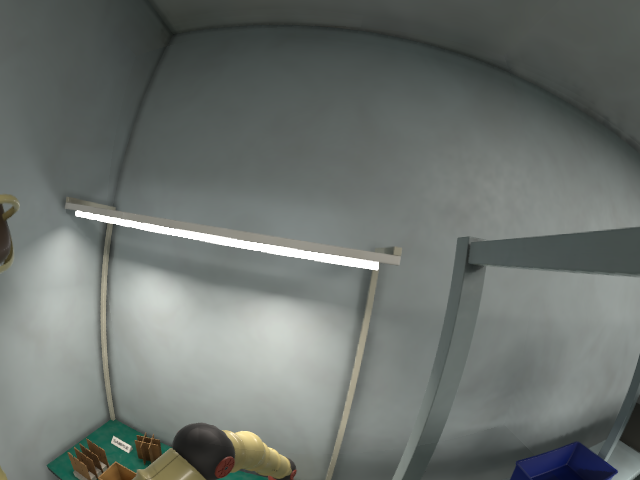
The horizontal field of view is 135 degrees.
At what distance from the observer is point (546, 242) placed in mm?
243

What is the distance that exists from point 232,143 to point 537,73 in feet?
5.14

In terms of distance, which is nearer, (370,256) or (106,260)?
(370,256)

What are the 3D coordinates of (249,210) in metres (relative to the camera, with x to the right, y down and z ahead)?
(-0.269, -0.113, 1.014)

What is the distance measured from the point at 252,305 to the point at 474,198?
3.225ft

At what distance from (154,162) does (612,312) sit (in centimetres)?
264.1

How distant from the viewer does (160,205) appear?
40.58 inches

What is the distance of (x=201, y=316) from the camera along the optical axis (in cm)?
100.3

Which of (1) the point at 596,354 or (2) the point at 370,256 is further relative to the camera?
(1) the point at 596,354

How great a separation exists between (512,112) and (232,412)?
190.1 cm

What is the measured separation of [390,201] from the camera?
1.00 meters

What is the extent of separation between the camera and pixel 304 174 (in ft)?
3.32

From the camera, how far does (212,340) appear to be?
3.271 ft

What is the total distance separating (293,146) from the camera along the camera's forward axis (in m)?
1.02

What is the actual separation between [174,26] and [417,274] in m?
1.75

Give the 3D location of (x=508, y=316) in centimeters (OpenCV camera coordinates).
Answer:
(81.8, 33.2, 95.4)

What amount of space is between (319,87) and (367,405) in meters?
1.34

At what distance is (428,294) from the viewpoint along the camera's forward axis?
3.197ft

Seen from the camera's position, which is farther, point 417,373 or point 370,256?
point 417,373

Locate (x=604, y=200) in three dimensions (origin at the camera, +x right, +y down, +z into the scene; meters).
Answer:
(1.652, -0.229, 0.948)

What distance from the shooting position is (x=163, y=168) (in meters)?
1.04
